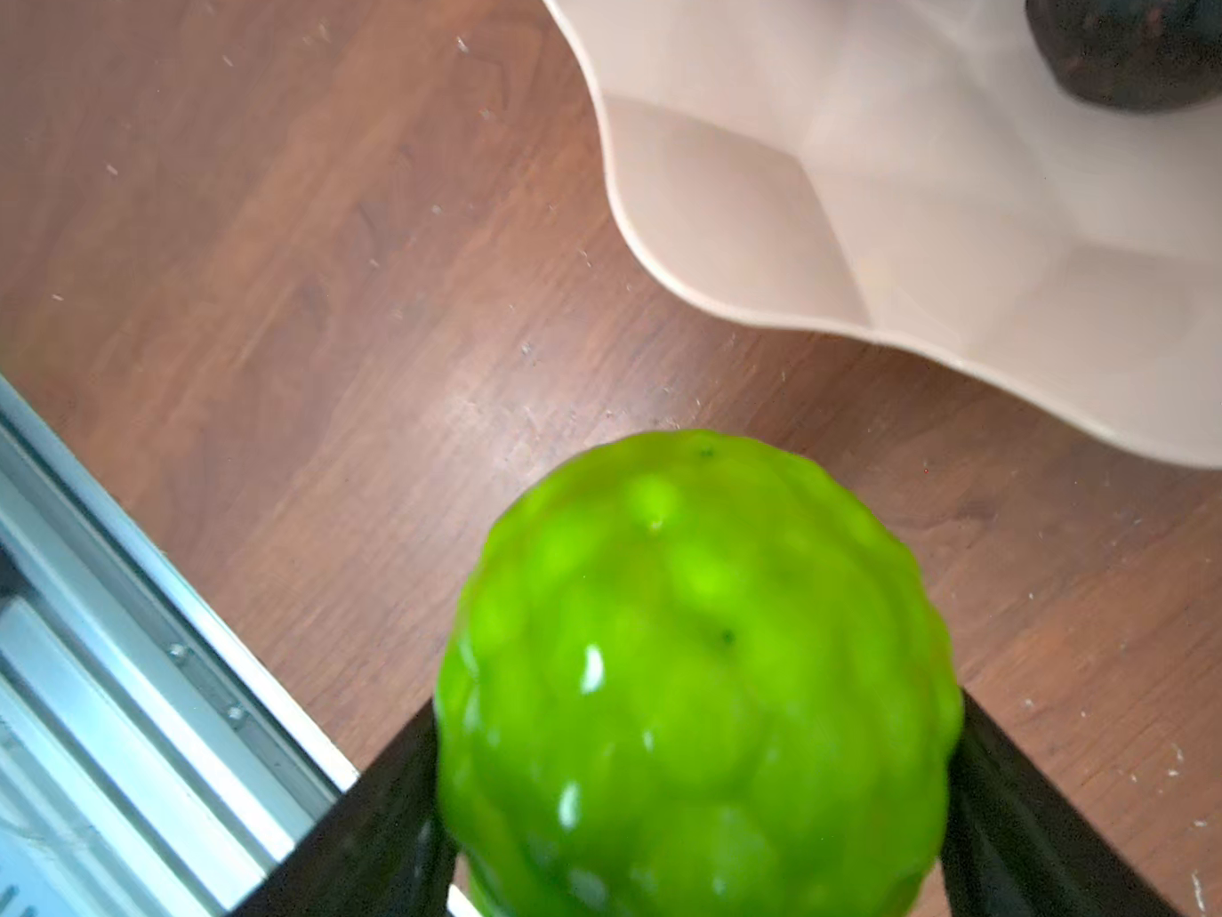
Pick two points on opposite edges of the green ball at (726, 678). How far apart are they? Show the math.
Physical size ≈ 6.8 cm
Edge pixels: (438, 678), (955, 678)
Apparent size = 955 - 438 = 517 px
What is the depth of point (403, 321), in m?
0.194
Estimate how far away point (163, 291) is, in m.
0.207
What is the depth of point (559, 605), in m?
0.069
